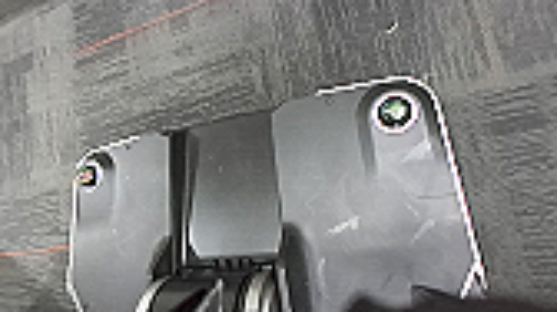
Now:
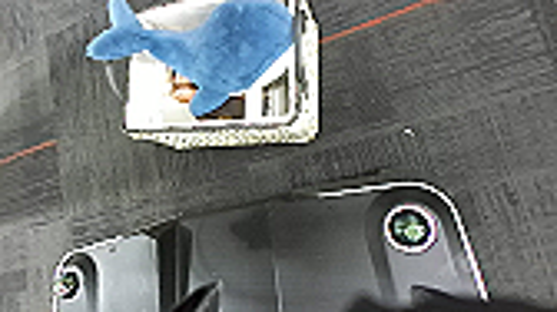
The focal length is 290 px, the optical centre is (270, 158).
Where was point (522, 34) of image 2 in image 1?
out of view
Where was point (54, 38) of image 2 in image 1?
out of view
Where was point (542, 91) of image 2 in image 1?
out of view
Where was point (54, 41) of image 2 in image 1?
out of view
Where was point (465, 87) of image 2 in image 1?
out of view
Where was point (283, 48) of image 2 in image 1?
out of view
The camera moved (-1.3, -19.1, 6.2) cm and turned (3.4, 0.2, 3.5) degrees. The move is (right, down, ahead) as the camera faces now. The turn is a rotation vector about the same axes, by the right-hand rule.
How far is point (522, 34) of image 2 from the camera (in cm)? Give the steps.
Match in image 1: out of view, so can't triangulate
Depth ≈ 54.2 cm
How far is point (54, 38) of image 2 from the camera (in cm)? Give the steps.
Match in image 1: out of view, so can't triangulate
Depth ≈ 94.9 cm
